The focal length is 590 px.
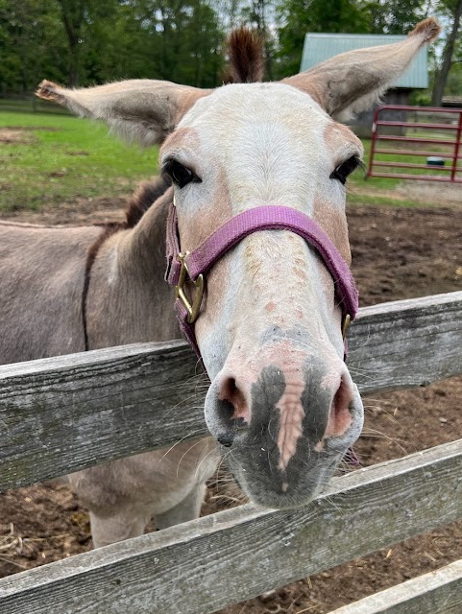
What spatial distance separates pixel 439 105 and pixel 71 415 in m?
58.4

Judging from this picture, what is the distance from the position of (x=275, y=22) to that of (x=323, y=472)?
54054 mm

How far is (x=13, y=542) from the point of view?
3.26 metres

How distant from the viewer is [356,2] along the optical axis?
4538 cm

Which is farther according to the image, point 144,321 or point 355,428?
point 144,321

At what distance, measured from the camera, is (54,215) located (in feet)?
27.1

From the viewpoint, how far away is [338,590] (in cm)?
312

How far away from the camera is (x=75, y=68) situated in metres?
45.9

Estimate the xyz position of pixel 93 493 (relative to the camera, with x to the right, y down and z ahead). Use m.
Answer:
(-0.55, 0.74, 2.34)

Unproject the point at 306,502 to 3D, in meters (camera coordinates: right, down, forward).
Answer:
(0.15, 0.40, 1.22)

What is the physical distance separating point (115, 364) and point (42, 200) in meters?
8.43

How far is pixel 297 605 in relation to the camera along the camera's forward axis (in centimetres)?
304

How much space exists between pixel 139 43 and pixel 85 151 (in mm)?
38853

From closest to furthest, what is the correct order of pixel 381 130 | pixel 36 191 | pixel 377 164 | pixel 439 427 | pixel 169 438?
pixel 169 438
pixel 439 427
pixel 36 191
pixel 377 164
pixel 381 130

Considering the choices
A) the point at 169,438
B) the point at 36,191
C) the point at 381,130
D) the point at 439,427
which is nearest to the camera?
the point at 169,438

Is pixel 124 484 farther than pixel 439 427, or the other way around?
pixel 439 427

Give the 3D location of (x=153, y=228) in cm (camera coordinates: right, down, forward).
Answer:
(-30, -30, 224)

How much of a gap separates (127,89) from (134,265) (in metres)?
0.68

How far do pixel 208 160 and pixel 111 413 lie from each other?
0.74 metres

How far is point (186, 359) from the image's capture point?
1.47 meters

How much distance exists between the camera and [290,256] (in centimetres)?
136

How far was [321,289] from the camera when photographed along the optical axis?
1370 millimetres

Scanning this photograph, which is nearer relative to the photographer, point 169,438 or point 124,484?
point 169,438
